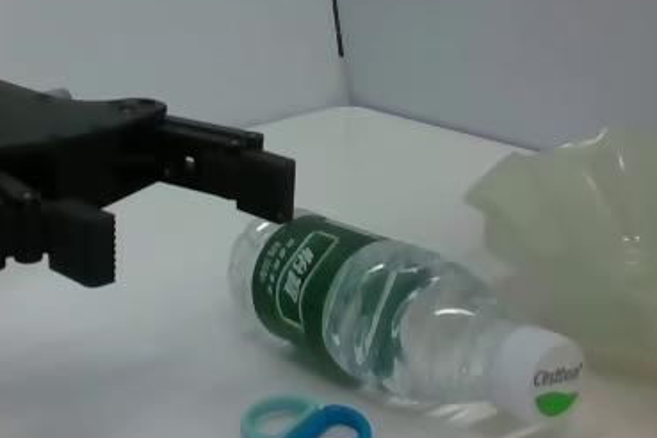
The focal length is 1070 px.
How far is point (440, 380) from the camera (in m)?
0.402
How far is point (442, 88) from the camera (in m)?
0.828
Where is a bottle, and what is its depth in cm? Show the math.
Pixel: (380, 308)
Edge pixels: (378, 389), (432, 253)
Span in the image = √((432 - 378)² + (389 - 253)²) = 146 px
True span ≈ 5.8 cm
Distance = focal length · true span / span in the image = 1070 · 5.8 / 146 = 42.5 cm
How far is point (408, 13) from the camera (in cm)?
84.8
